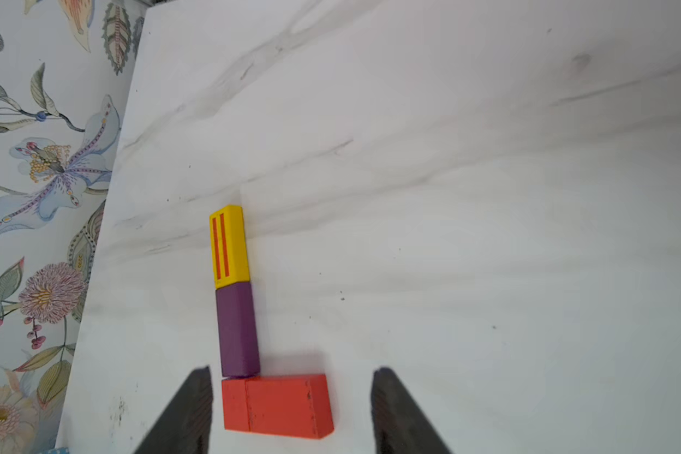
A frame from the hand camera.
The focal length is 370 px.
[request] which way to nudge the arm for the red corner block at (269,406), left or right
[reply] I'm going with left.
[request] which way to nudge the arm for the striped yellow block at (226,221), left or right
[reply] I'm going with left.
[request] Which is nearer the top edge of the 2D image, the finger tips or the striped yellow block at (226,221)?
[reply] The striped yellow block at (226,221) is nearer the top of the 2D image than the finger tips.
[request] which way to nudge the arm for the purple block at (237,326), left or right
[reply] I'm going with left.
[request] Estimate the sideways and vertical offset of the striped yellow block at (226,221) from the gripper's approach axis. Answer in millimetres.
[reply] The gripper should go 52mm left and 67mm down.
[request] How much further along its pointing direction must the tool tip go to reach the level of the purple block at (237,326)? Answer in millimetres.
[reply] The purple block at (237,326) is 133mm ahead.
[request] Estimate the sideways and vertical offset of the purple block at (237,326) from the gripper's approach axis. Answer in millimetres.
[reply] Move the gripper 39mm left and 117mm down.
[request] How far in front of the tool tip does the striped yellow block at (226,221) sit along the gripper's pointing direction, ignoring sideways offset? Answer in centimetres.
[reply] 19cm forward.
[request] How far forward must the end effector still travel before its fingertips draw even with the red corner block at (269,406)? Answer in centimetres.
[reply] Something like 9cm.
